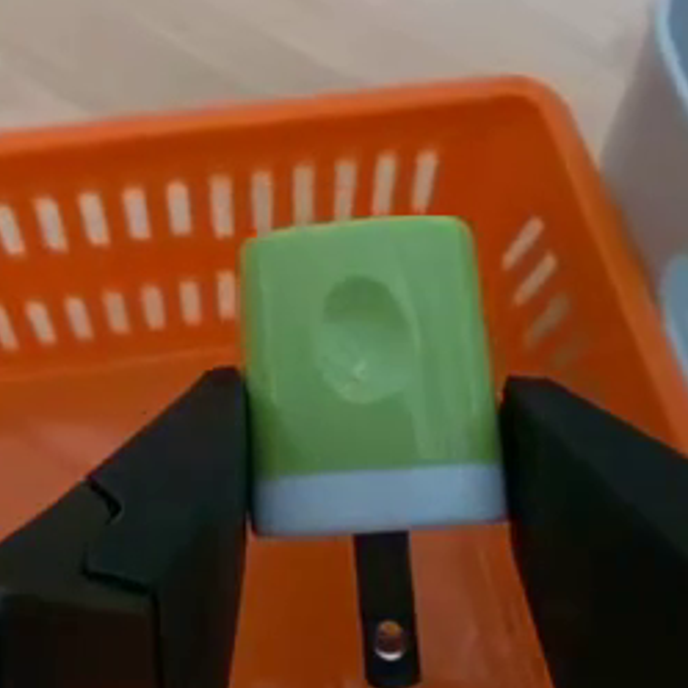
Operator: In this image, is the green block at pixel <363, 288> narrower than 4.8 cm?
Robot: Yes.
